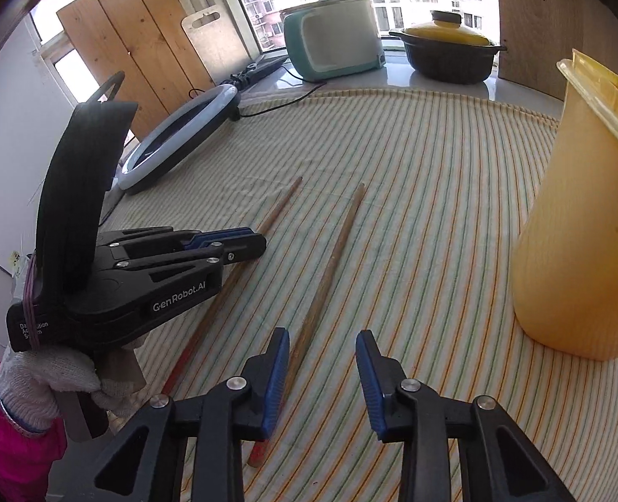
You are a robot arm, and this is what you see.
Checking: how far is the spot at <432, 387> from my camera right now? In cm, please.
11.9
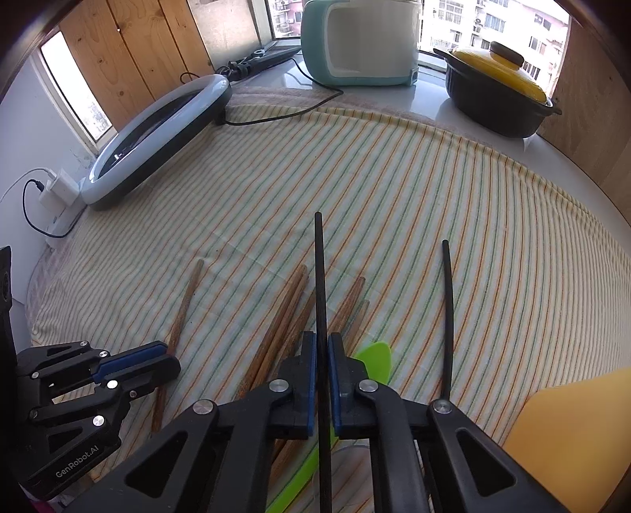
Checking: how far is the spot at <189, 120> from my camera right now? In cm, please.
17.9
